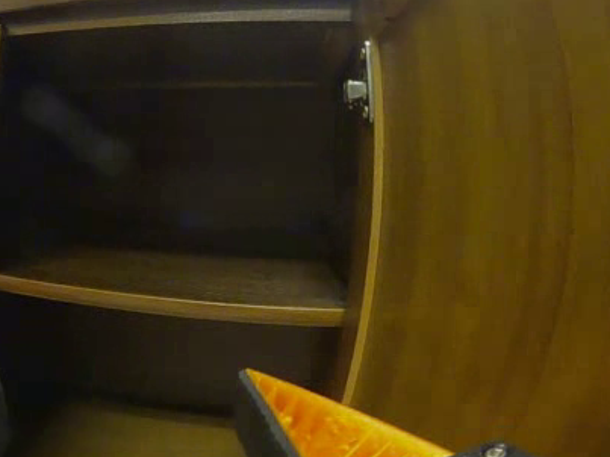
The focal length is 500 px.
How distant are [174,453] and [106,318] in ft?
0.86

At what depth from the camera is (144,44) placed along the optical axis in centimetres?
35.8

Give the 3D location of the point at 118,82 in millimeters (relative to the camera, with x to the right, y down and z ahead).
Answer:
(-214, -196, 517)

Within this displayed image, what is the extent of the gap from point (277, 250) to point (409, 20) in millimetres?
446

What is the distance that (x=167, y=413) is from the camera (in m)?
0.63

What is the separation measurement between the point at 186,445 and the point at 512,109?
0.55 m

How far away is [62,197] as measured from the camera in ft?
1.99

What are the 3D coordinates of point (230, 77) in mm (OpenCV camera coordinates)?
(-80, -196, 533)

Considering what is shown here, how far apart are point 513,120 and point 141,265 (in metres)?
0.38

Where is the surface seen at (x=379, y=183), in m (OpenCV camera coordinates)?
(0.044, -0.028, 0.282)

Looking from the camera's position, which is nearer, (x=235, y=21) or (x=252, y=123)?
(x=235, y=21)

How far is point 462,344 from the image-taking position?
7.39 inches

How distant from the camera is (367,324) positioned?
290mm

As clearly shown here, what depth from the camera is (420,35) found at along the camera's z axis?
0.730 ft

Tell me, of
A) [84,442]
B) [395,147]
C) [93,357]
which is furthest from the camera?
[93,357]

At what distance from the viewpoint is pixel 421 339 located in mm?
222

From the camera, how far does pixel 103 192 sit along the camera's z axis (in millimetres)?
614

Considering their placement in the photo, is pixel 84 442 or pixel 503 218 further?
pixel 84 442

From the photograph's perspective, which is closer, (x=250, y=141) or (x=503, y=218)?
(x=503, y=218)

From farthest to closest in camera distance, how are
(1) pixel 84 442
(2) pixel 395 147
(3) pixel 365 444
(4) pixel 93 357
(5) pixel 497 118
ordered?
(4) pixel 93 357, (1) pixel 84 442, (2) pixel 395 147, (5) pixel 497 118, (3) pixel 365 444

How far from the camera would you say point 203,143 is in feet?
2.03

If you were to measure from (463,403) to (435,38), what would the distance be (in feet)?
0.57
